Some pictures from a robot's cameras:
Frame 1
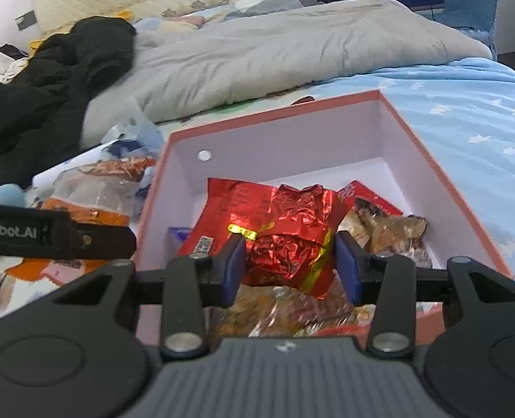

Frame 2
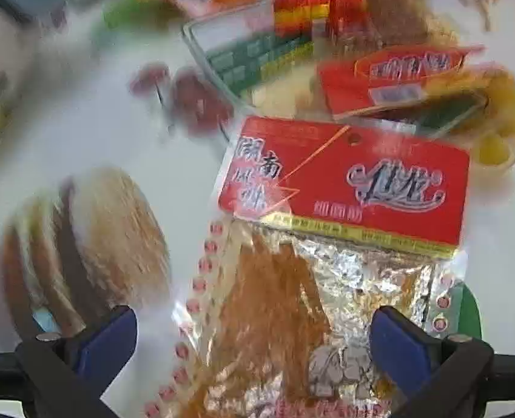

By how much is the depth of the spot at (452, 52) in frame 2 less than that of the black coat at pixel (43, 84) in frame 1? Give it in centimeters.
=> 54.7
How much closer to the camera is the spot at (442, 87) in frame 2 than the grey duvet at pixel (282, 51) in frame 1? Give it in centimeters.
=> 55.9
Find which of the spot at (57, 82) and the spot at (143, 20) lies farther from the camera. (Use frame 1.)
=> spot at (143, 20)
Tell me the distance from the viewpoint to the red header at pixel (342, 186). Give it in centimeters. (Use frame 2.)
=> 17.9
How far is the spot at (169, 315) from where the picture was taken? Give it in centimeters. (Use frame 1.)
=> 7.0
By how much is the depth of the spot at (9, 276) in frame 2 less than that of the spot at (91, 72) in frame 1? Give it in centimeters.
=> 52.9
